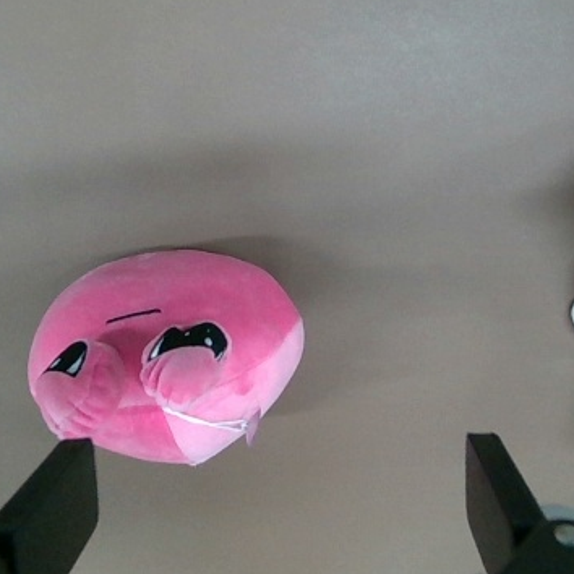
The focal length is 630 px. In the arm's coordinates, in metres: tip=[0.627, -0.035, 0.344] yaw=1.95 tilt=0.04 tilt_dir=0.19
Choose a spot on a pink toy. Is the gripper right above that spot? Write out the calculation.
Pink toy: pixel (162, 354)
Going straight down, the gripper lands at: (309, 224)
Gap right in the picture ≈ -0.075 m
Gap up in the picture ≈ -0.039 m
Picture right, in the arm's axes = (cos(yaw), sin(yaw)) = (cos(1.95), sin(1.95)) = (-0.370, 0.929)
Picture up, in the arm's axes = (-sin(yaw), cos(yaw)) = (-0.929, -0.370)
Move = gap right × picture right + gap up × picture up = -0.075 × (-0.370, 0.929) + (-0.039) × (-0.929, -0.370) = (0.064, -0.055) m
Goal = tip + move = (0.627, -0.035) + (0.064, -0.055) = (0.691, -0.090) m
Length of the move = √(0.064² + (-0.055)²) = 0.084 m
Lined up (within 0.02 m)? 0.084 ≥ 0.02, so no
